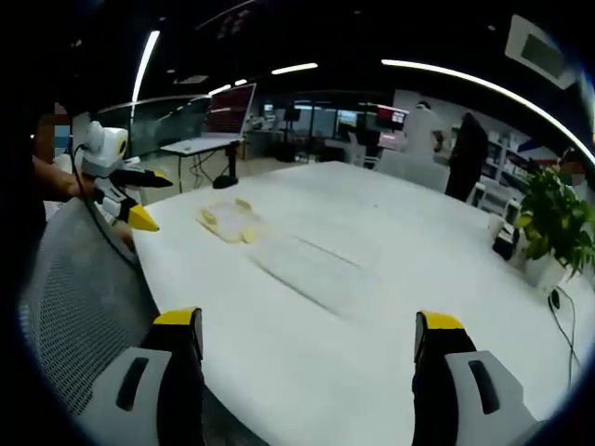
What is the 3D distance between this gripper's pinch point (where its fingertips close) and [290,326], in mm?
109

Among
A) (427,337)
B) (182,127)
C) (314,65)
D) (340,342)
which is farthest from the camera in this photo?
(182,127)

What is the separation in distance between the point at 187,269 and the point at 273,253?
151 millimetres

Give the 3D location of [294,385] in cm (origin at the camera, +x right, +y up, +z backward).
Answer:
(-1.1, -15.5, -14.6)

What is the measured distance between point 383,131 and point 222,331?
3742 millimetres

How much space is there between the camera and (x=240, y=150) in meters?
4.647

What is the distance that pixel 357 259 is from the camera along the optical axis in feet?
1.104

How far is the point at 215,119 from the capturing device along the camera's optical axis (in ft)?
2.512

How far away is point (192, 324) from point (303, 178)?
2.419 feet

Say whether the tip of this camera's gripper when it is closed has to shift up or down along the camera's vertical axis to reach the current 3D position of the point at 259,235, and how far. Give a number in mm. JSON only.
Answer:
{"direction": "up", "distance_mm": 37}

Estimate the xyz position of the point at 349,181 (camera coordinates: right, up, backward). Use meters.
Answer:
(0.186, 0.191, -0.813)

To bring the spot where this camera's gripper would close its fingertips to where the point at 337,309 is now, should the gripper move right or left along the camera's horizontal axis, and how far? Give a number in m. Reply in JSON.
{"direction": "right", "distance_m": 0.030}

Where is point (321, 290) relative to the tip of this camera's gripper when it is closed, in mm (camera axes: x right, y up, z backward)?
(11, -35, -140)

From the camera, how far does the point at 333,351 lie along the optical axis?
184 millimetres

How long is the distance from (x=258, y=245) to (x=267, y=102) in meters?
5.525

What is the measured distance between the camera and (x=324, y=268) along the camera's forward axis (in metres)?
0.312

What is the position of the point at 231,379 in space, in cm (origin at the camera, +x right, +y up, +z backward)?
(-7.3, -15.2, -14.2)

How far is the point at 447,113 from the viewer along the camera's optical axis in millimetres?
3568

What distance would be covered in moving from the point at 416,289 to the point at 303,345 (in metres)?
0.204

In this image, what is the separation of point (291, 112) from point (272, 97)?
773 mm

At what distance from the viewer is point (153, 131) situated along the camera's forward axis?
354.0 cm

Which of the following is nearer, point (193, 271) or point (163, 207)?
point (193, 271)

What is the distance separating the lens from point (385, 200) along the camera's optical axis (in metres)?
0.646

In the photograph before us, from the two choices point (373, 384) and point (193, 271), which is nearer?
point (373, 384)

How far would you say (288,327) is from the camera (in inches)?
8.26

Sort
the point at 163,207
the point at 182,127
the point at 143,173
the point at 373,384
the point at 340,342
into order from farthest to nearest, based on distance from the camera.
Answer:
the point at 182,127 > the point at 163,207 > the point at 143,173 > the point at 340,342 > the point at 373,384

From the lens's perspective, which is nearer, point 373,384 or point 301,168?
point 373,384
